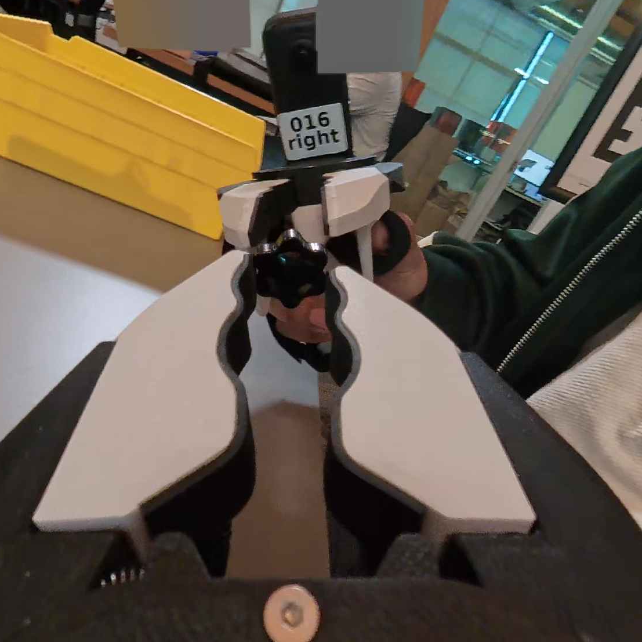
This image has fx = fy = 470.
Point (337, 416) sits 0.080m from the camera.
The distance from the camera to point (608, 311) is 0.324m.
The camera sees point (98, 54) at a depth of 0.533m.
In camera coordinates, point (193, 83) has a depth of 1.588m.
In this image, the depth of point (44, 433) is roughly 0.075m.
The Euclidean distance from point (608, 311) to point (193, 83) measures 1.644m.
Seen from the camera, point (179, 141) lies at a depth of 0.401m.
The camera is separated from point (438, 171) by 4.431m.
